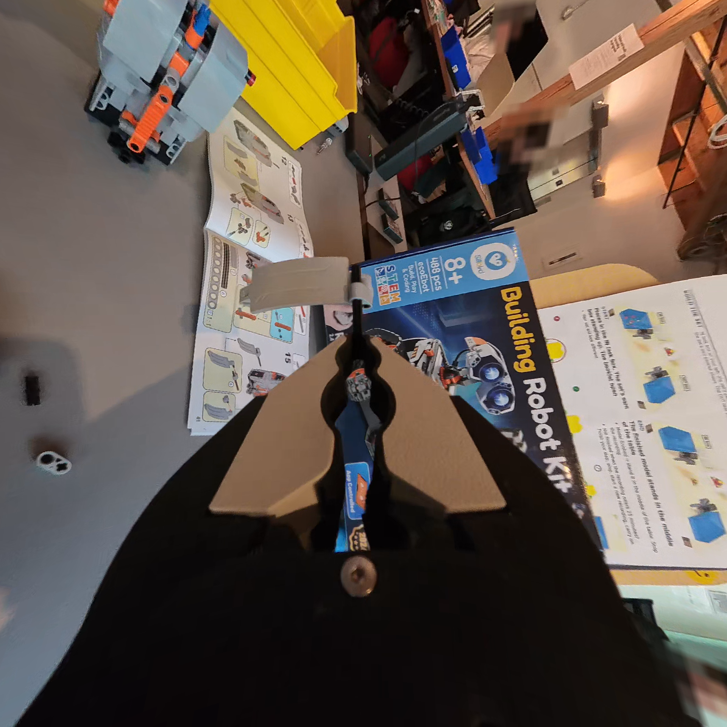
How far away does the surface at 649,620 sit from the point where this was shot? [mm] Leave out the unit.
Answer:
1871
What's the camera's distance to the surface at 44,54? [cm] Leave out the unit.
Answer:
21.1
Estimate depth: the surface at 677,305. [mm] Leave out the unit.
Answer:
334
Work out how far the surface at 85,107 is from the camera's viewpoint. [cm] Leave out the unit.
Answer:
22.2
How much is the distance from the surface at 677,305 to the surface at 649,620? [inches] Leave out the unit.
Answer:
104.5
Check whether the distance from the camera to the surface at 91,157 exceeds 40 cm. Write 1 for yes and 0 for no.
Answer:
0
